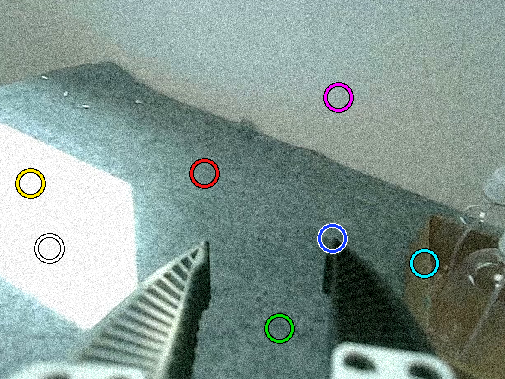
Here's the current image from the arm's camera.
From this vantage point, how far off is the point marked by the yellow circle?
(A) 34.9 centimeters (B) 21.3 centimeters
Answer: (A) 34.9 centimeters
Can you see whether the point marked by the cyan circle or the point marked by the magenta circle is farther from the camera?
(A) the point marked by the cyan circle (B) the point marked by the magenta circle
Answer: (B) the point marked by the magenta circle
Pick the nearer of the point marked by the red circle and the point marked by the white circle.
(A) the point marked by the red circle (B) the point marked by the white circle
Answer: (B) the point marked by the white circle
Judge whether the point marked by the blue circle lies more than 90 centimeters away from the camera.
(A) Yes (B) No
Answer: (B) No
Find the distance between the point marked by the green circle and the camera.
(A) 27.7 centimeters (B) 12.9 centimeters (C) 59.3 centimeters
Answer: (A) 27.7 centimeters
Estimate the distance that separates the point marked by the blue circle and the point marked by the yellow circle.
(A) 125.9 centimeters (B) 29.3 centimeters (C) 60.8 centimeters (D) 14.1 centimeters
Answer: (B) 29.3 centimeters
